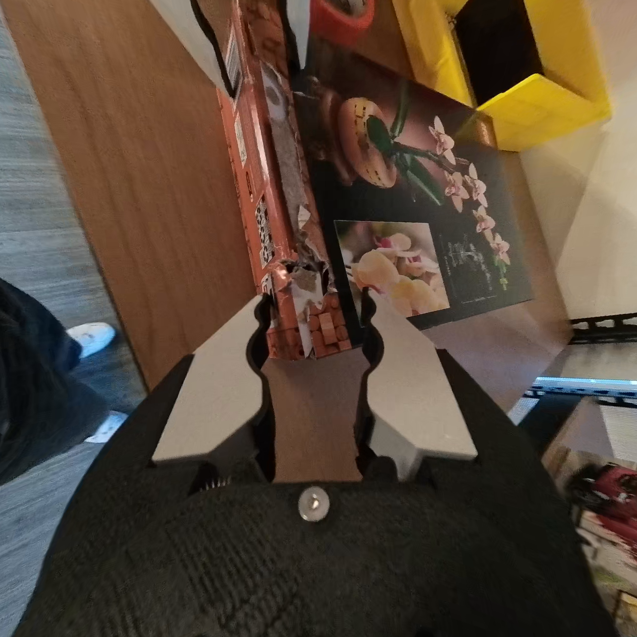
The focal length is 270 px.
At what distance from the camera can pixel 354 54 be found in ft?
0.579

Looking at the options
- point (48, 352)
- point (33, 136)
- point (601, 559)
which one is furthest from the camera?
point (33, 136)

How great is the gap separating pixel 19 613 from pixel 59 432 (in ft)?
3.317

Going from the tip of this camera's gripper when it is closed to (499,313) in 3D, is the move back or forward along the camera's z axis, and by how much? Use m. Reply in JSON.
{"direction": "forward", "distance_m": 0.194}

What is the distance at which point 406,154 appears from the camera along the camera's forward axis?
7.48 inches

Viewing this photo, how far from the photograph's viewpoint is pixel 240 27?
13.6 cm

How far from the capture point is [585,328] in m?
0.455

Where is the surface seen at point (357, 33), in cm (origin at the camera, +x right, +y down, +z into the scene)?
(3.5, -26.1, 24.4)

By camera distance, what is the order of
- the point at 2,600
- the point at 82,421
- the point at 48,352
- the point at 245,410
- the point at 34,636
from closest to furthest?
the point at 34,636
the point at 245,410
the point at 48,352
the point at 82,421
the point at 2,600

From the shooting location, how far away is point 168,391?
0.257 ft

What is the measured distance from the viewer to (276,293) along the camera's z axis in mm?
135

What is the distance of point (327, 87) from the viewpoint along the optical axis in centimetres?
16.0

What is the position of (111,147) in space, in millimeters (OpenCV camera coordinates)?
(-115, -95, 148)

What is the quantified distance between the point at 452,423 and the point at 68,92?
0.234 meters

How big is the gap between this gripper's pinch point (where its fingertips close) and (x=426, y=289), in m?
0.080

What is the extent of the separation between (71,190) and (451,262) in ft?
0.770

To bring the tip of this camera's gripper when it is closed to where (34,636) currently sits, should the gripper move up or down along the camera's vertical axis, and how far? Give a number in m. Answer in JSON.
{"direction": "down", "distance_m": 0.060}

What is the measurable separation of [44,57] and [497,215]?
32.8cm

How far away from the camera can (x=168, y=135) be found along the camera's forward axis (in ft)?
0.542

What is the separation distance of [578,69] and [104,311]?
1.460 meters

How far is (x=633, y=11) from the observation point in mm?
343

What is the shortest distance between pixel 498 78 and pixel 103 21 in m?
0.442

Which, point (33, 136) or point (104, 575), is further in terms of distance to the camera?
point (33, 136)

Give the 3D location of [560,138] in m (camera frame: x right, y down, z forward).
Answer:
(0.386, -0.287, 0.426)

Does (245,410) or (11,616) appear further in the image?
(11,616)

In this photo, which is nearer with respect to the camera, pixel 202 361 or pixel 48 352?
pixel 202 361

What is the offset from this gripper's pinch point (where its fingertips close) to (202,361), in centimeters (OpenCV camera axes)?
(-3.7, 2.8, -6.5)
